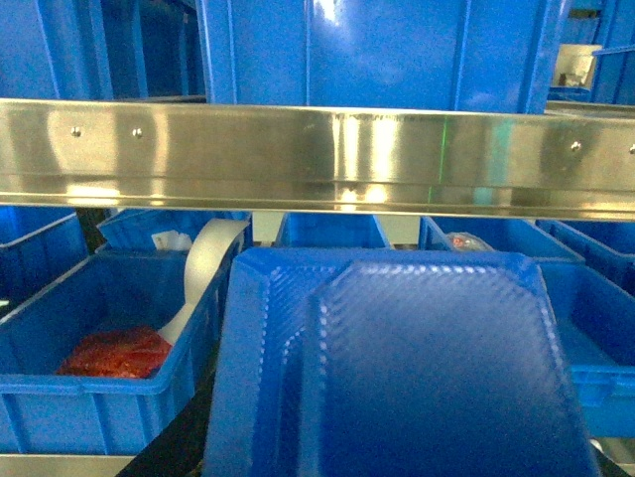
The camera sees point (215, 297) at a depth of 89.8 centimeters.
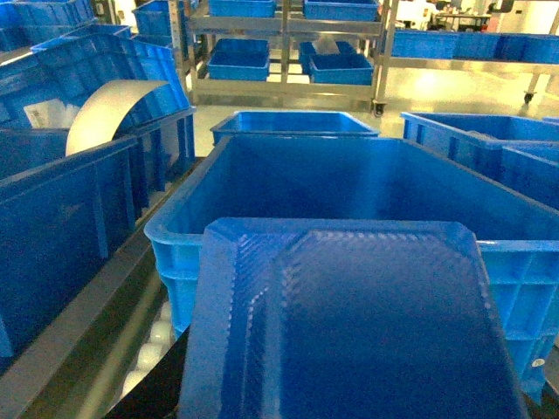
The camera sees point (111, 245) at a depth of 51.9 centimeters.
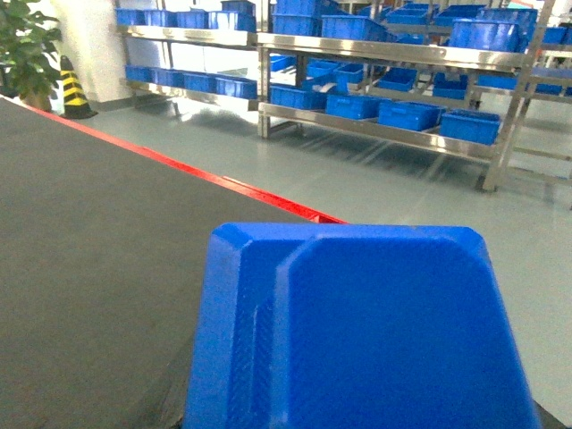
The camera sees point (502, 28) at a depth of 207.0 centimeters.
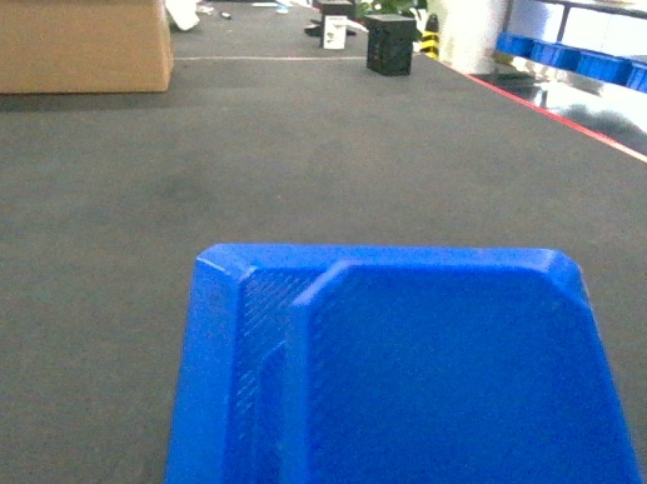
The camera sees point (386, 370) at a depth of 7.0 centimeters.
